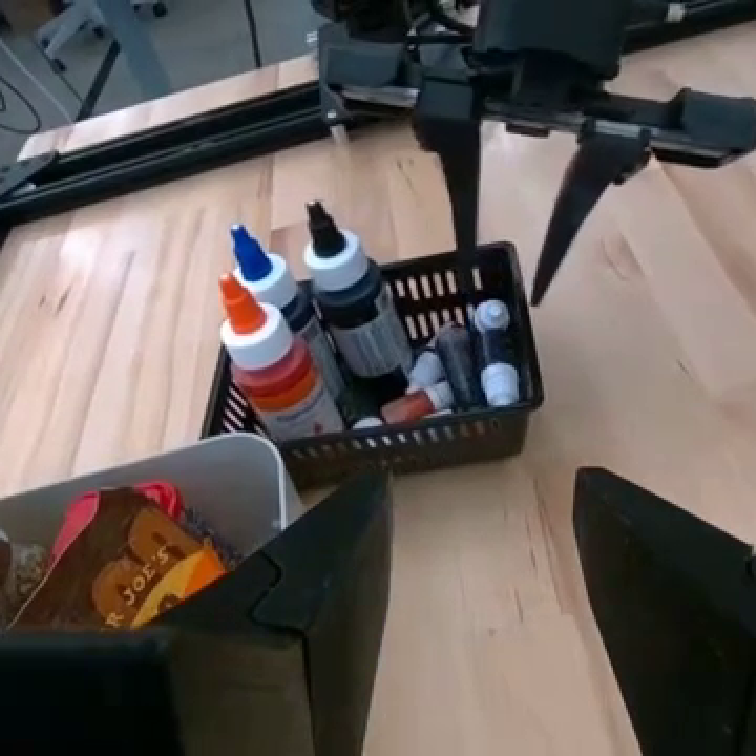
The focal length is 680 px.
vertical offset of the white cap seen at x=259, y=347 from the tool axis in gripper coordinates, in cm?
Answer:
The TCP, moving up or down in the gripper frame to center on the white cap seen at x=259, y=347, needs to go 2.7 centimeters down.
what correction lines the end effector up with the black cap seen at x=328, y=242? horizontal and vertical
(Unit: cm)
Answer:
To aim the arm at the black cap seen at x=328, y=242, jog it 5.4 centimeters left and 1.1 centimeters up.
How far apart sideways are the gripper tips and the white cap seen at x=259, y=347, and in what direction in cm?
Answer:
The side-to-side move that centers the gripper on the white cap seen at x=259, y=347 is 8.0 centimeters left.
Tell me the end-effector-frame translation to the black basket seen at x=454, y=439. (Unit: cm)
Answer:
The hand-frame displacement from the fingertips to the black basket seen at x=454, y=439 is 0.2 centimeters right, 7.2 centimeters down and 18.2 centimeters forward.
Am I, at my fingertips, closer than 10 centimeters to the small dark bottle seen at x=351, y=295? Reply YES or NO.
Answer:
NO
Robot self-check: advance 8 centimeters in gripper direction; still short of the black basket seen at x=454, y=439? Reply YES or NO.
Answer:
YES
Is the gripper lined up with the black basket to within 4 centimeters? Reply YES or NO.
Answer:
NO
